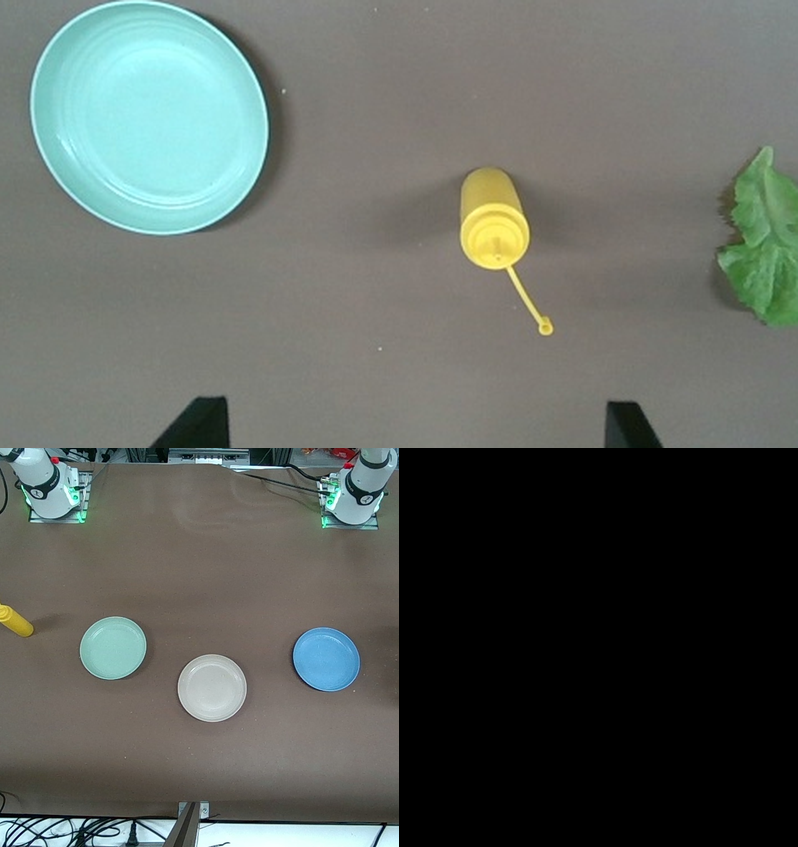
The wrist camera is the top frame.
lateral correction for the yellow squeeze bottle at <493, 218>: Right.
the yellow squeeze bottle at <493, 218> along-axis distance ahead of gripper: 27.2 cm.
the yellow squeeze bottle at <493, 218> vertical offset from gripper line, tool frame: 0.4 cm up.
